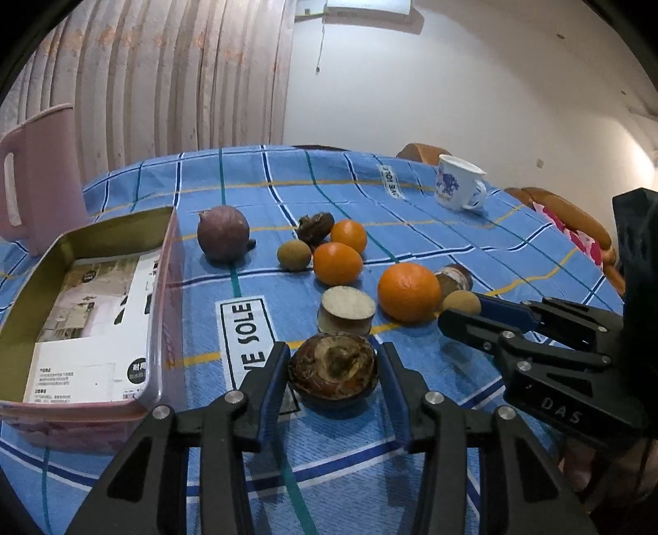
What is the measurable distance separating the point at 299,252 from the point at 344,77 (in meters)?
2.668

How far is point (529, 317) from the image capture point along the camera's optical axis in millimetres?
126

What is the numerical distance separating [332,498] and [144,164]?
51.8 centimetres

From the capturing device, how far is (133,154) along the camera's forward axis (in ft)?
2.666

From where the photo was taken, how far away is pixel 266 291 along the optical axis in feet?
0.622

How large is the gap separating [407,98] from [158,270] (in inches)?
107.46

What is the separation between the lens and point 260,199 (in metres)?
0.345

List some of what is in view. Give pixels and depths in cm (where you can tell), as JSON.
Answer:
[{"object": "printed leaflet", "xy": [86, 325]}, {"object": "dark wrinkled fruit", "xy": [315, 226], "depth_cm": 24.0}, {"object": "brown water chestnut", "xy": [333, 368]}, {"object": "blue checked tablecloth", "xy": [411, 214], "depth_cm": 37.2}, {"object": "purple round fruit", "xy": [223, 234], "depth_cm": 19.0}]

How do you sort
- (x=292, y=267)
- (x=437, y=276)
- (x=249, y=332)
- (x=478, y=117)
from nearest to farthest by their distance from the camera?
(x=249, y=332), (x=437, y=276), (x=292, y=267), (x=478, y=117)

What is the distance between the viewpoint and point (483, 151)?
2065 mm

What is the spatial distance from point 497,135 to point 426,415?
301.3 centimetres

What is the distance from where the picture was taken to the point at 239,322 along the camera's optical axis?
16.1 cm

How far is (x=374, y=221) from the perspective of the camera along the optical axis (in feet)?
1.069

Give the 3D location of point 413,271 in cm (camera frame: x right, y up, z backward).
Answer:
(6.0, 0.9, -17.7)

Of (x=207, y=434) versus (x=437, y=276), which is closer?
(x=207, y=434)

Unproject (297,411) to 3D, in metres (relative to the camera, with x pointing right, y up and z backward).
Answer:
(-0.018, -0.066, -0.117)

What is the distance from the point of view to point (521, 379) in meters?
0.077
